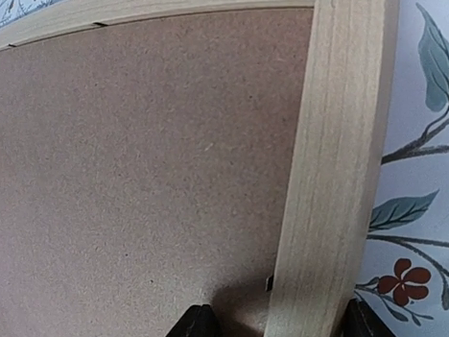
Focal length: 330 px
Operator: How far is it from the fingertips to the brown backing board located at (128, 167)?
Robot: 81 mm from the fingertips.
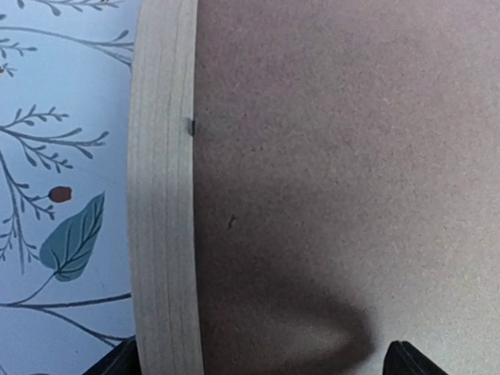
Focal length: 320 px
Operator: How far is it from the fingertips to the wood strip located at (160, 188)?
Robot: 62 mm from the fingertips.
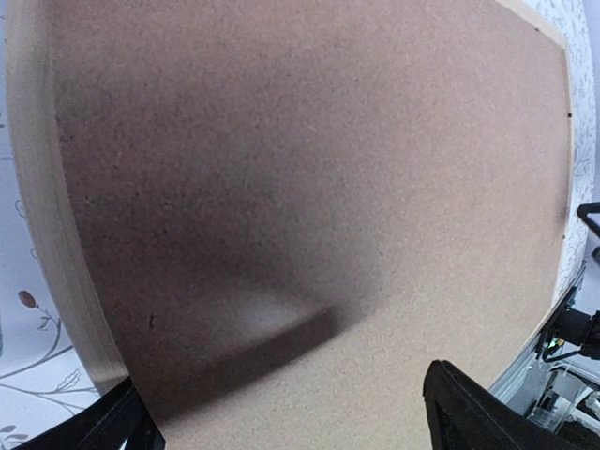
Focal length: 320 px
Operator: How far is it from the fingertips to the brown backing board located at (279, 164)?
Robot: 78 mm from the fingertips.
